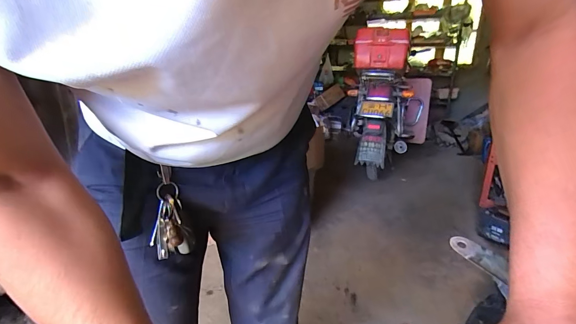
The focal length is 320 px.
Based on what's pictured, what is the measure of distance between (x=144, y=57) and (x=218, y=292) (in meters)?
1.182

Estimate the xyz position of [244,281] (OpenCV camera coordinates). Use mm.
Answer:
(-88, 242, 644)

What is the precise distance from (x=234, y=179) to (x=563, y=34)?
42.5 centimetres

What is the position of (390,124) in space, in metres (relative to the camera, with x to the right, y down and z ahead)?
(0.794, -0.290, 2.468)

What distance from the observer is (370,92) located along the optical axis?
2348 mm

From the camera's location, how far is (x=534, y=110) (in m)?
0.267

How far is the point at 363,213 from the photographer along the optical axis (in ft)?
7.321

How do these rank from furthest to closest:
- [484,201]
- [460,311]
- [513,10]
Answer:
[484,201] > [460,311] > [513,10]

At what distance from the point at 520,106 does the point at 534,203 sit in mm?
84

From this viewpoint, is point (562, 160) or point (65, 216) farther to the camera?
point (65, 216)

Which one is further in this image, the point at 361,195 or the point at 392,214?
the point at 361,195

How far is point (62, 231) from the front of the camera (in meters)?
0.277

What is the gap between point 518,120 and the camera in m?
0.278

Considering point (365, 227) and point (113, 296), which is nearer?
point (113, 296)

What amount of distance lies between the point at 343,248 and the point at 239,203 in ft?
4.614

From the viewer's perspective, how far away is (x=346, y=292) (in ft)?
4.603

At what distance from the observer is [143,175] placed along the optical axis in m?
0.457

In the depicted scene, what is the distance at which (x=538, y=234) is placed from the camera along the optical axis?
0.246 meters

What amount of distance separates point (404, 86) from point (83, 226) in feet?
7.819

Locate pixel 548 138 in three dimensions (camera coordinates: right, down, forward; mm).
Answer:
(210, -19, 257)

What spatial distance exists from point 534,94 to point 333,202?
2.166 meters

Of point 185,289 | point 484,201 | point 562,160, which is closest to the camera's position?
point 562,160

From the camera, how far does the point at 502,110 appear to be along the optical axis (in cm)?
29.4
